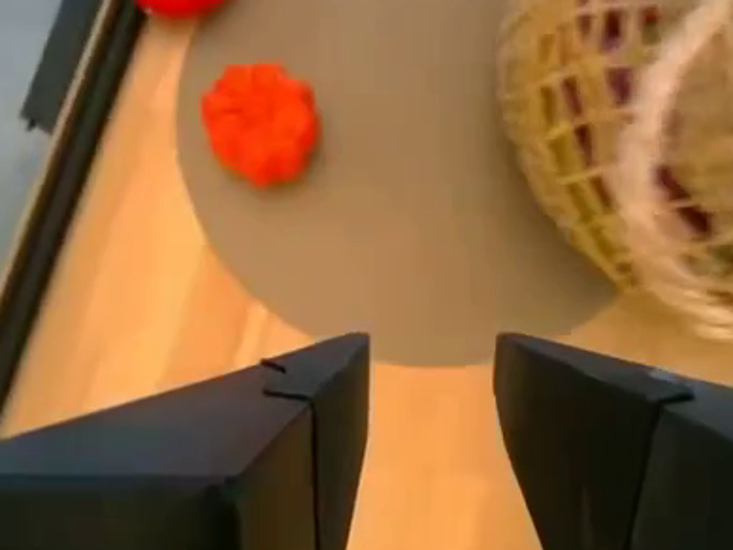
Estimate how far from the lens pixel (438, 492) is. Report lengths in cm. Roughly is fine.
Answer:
Close to 41 centimetres.
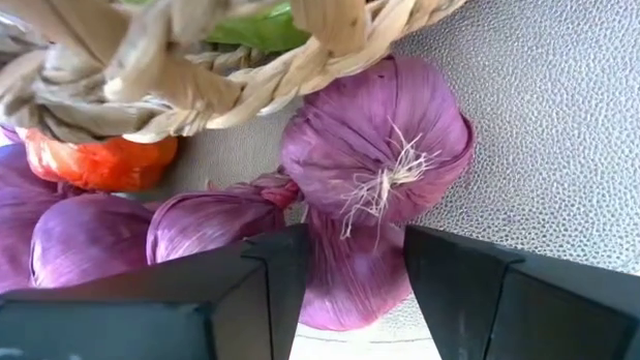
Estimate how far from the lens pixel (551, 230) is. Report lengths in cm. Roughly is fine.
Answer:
Close to 11 centimetres.
